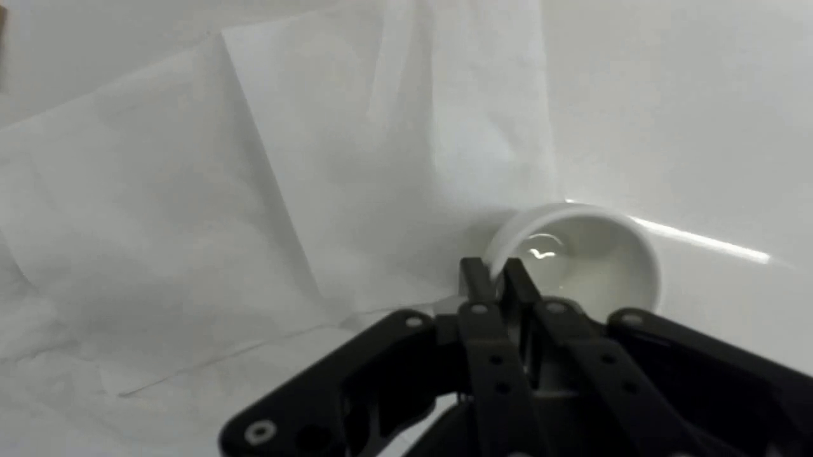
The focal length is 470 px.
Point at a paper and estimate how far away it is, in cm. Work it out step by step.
Position in the image: (394, 86)
Edges: (275, 177), (547, 118)
Apparent size = √((547 − 275)² + (177 − 118)²) = 278 px
Real size ≈ 11.4 cm
Distance from the camera = focal length × real size / apparent size = 470 × 11.4 / 278 = 19.3 cm
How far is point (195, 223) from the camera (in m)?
0.203
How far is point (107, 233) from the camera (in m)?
0.203
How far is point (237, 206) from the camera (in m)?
0.201
